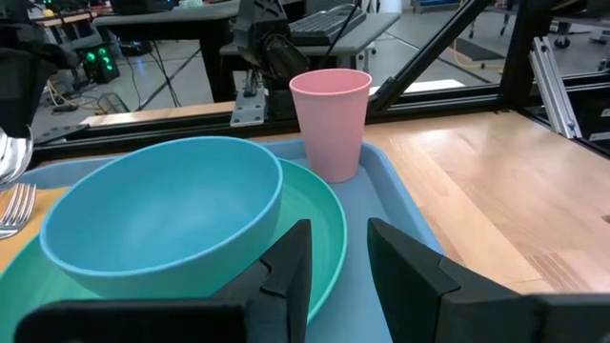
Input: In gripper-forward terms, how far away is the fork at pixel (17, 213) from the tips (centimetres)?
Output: 18.0 cm
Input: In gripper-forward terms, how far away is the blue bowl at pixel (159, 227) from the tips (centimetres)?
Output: 13.0 cm
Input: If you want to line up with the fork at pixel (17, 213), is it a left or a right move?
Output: left
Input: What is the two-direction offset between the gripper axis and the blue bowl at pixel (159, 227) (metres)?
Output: left by 0.135 m, down by 0.074 m
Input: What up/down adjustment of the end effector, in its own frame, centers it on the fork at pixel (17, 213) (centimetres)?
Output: down by 8.7 cm
